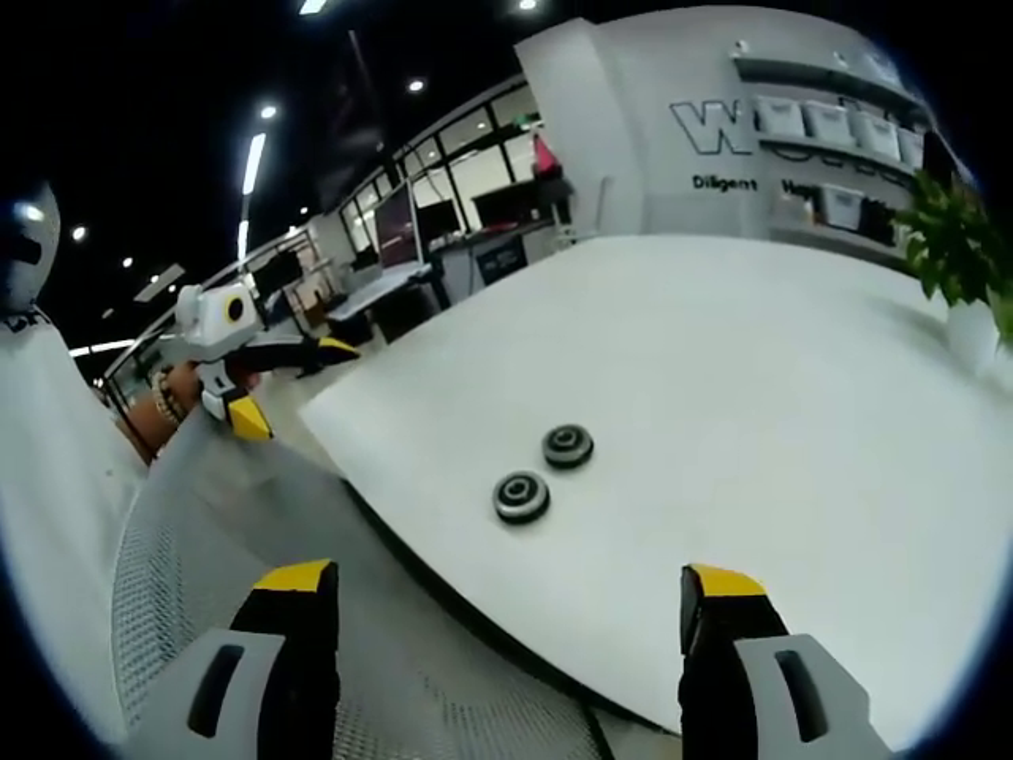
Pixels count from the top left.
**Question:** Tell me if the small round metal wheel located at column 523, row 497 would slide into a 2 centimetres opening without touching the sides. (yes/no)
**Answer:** No.

